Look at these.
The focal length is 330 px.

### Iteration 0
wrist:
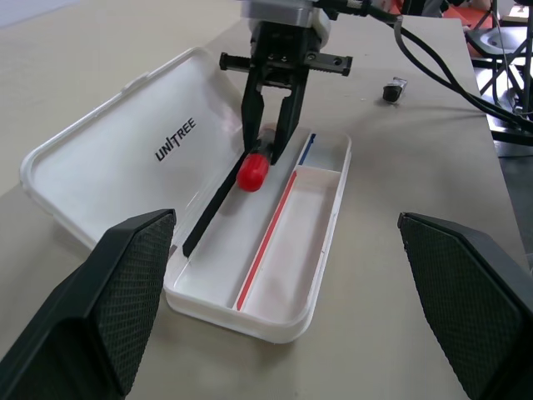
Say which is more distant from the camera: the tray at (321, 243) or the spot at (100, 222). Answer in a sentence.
Ranking the tray at (321, 243) and the spot at (100, 222) by depth, the farther comes out as the tray at (321, 243).
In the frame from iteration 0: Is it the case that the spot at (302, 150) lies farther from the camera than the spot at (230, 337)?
Yes
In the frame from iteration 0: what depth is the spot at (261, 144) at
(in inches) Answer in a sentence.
The spot at (261, 144) lies at roughly 10.7 inches from the camera.

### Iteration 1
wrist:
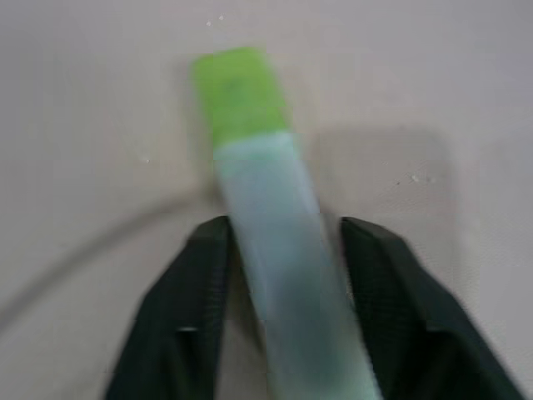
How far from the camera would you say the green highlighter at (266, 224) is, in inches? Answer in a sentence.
The green highlighter at (266, 224) lies at roughly 3.6 inches from the camera.
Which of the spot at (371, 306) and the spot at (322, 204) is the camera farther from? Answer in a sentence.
In terms of distance to the camera, between the spot at (371, 306) and the spot at (322, 204) the larger belongs to the spot at (322, 204).
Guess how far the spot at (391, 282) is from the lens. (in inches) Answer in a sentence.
In this image, the depth of the spot at (391, 282) is roughly 2.7 inches.

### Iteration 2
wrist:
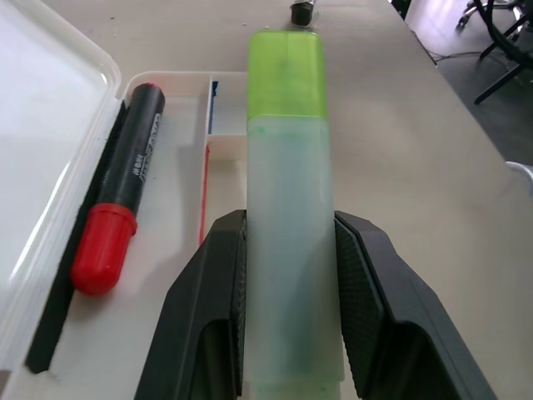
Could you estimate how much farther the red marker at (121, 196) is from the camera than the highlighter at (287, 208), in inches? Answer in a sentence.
Along the depth axis, the red marker at (121, 196) lies beyond the highlighter at (287, 208) by 2.1 inches.
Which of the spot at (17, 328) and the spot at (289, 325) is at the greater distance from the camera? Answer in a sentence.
As for the spot at (17, 328) and the spot at (289, 325), the farther away is the spot at (17, 328).
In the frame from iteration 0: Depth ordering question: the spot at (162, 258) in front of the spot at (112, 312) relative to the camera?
No
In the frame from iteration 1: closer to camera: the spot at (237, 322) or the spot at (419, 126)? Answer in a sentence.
Between the spot at (237, 322) and the spot at (419, 126), the one that comes first in depth is the spot at (237, 322).
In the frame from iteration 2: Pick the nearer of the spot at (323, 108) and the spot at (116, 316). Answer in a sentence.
When the spot at (323, 108) and the spot at (116, 316) are compared by distance to the camera, the closer is the spot at (323, 108).
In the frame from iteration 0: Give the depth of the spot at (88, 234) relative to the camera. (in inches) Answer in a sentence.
The spot at (88, 234) has a depth from the camera of 7.3 inches.
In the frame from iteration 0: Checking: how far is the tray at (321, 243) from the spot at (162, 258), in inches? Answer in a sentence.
The spot at (162, 258) lies at a distance from the tray at (321, 243) of about 6.2 inches.
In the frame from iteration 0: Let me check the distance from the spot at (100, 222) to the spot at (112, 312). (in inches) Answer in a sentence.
The straight-line distance between the spot at (100, 222) and the spot at (112, 312) is 5.8 inches.
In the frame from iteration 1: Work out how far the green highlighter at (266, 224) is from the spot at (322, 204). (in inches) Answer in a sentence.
The distance from the green highlighter at (266, 224) to the spot at (322, 204) is 0.8 inches.
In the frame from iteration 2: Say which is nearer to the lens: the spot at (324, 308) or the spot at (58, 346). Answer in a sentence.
Of the two, the spot at (324, 308) and the spot at (58, 346), the one nearest the camera is the spot at (324, 308).
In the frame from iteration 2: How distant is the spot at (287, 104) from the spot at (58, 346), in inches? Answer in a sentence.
Measured in 3D, the distance from the spot at (58, 346) to the spot at (287, 104) is 4.5 inches.
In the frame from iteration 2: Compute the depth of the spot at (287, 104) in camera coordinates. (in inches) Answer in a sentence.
The camera depth at the spot at (287, 104) is 3.8 inches.
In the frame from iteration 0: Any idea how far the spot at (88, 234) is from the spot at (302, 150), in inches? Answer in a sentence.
Taking depth into account, the spot at (88, 234) and the spot at (302, 150) are 7.6 inches apart.
